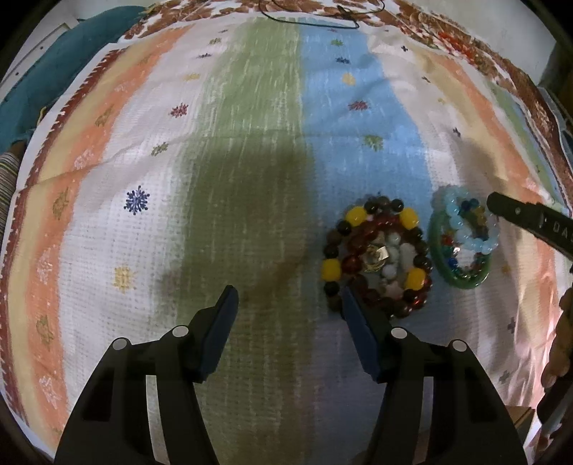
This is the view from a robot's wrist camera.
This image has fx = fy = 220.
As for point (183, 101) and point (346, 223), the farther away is point (183, 101).
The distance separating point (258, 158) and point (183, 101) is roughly 12 cm.
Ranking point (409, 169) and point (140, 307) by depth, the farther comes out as point (409, 169).
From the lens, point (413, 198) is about 16 cm away.
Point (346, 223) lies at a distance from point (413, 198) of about 7 cm.
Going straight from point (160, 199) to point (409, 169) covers 20 cm.
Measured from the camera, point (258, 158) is 16 cm away.
